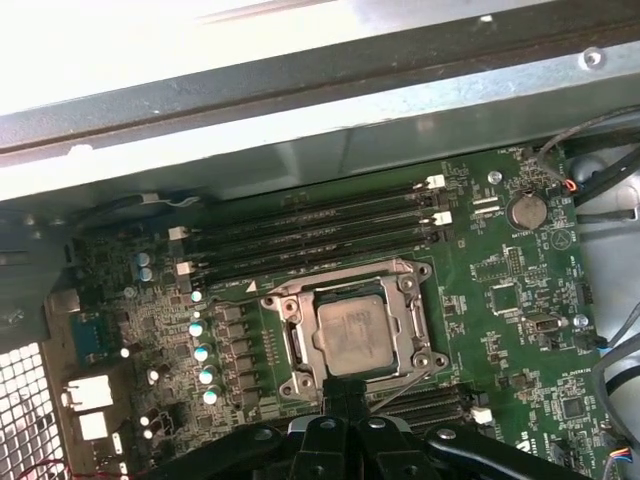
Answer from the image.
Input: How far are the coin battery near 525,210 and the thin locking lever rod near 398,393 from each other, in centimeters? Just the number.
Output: 13.1
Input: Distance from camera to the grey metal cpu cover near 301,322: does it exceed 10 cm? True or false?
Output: True.
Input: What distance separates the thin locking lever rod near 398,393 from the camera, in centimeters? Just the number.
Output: 23.7
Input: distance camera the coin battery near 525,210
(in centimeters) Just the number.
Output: 22.9
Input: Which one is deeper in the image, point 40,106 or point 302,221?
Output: point 302,221
